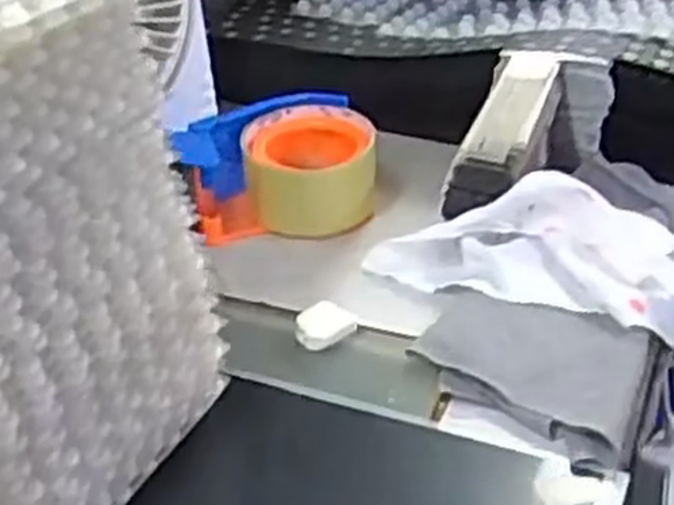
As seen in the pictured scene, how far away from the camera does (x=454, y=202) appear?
59.5 cm

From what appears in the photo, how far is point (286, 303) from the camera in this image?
0.575 m

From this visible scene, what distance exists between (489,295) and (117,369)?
224mm

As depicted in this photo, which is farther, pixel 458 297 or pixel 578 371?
pixel 458 297

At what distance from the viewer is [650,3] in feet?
2.538

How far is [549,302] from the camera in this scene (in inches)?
21.74

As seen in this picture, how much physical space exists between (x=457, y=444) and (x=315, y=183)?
22.2 cm

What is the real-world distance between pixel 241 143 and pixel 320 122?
2.29 inches

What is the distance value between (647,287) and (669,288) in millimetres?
15

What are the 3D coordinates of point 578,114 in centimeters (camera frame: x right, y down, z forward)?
(15.7, -8.9, 66.7)

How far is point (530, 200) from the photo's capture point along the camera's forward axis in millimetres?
579

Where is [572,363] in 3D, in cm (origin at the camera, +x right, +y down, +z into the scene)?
(11.4, 5.4, 49.8)

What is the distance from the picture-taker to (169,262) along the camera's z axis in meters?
0.427

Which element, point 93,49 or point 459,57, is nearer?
point 93,49

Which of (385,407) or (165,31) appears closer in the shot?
(385,407)

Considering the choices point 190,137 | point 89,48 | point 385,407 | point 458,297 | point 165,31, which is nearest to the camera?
point 89,48

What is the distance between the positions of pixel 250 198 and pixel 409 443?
0.214 metres

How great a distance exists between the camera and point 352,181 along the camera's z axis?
635 millimetres

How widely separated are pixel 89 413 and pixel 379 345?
18.1cm

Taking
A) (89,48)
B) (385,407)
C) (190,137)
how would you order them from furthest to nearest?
(190,137) > (385,407) > (89,48)

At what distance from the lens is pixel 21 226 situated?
35.7 cm

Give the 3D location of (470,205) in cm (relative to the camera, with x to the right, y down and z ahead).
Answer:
(7.7, -2.7, 58.9)

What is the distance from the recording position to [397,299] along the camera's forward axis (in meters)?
0.574
